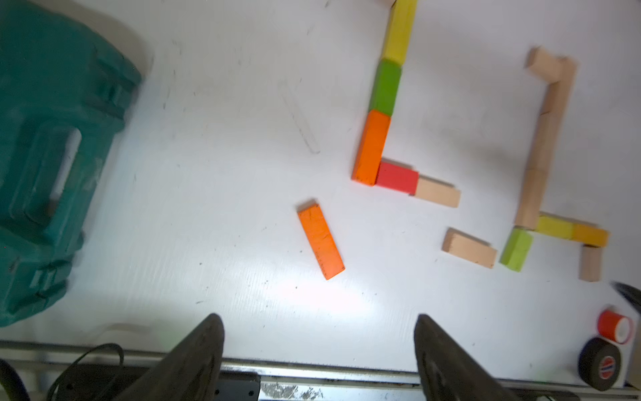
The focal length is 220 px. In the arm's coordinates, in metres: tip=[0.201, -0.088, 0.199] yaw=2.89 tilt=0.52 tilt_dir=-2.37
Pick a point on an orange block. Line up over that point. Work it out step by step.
Orange block: at (312, 220)
Spot straight below the gripper: (276, 239)
Error right in the image ≈ 0.043 m
Error up in the image ≈ 0.020 m
Image right, in the arm's axes = (cos(yaw), sin(yaw)) = (cos(2.89), sin(2.89)) = (-0.969, 0.249)
Image up, in the arm's axes = (-sin(yaw), cos(yaw)) = (-0.249, -0.969)
Move = error right · image right + error up · image up = 0.043 · (-0.969, 0.249) + 0.020 · (-0.249, -0.969) = (-0.047, -0.009) m
New position = tip + move = (0.201, -0.088) + (-0.047, -0.009) = (0.154, -0.097) m
Length of the move = √((-0.047)² + (-0.009)²) = 0.048 m
Lined up before the move (within 0.02 m)? 0.048 ≥ 0.02, so no
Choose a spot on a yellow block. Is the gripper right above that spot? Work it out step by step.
Yellow block: at (397, 39)
Spot straight below the gripper: (276, 239)
Error right in the image ≈ 0.155 m
Error up in the image ≈ 0.239 m
Image right, in the arm's axes = (cos(yaw), sin(yaw)) = (cos(2.89), sin(2.89)) = (-0.969, 0.249)
Image up, in the arm's axes = (-sin(yaw), cos(yaw)) = (-0.249, -0.969)
Move = error right · image right + error up · image up = 0.155 · (-0.969, 0.249) + 0.239 · (-0.249, -0.969) = (-0.210, -0.193) m
New position = tip + move = (0.201, -0.088) + (-0.210, -0.193) = (-0.009, -0.281) m
Length of the move = √((-0.210)² + (-0.193)²) = 0.285 m
Lined up (within 0.02 m)? 0.285 ≥ 0.02, so no
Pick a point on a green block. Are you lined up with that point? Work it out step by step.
Green block: at (388, 73)
Spot straight below the gripper: (276, 239)
Error right in the image ≈ 0.142 m
Error up in the image ≈ 0.198 m
Image right, in the arm's axes = (cos(yaw), sin(yaw)) = (cos(2.89), sin(2.89)) = (-0.969, 0.249)
Image up, in the arm's axes = (-sin(yaw), cos(yaw)) = (-0.249, -0.969)
Move = error right · image right + error up · image up = 0.142 · (-0.969, 0.249) + 0.198 · (-0.249, -0.969) = (-0.187, -0.157) m
New position = tip + move = (0.201, -0.088) + (-0.187, -0.157) = (0.014, -0.245) m
Length of the move = √((-0.187)² + (-0.157)²) = 0.244 m
Lined up (within 0.02 m)? 0.244 ≥ 0.02, so no
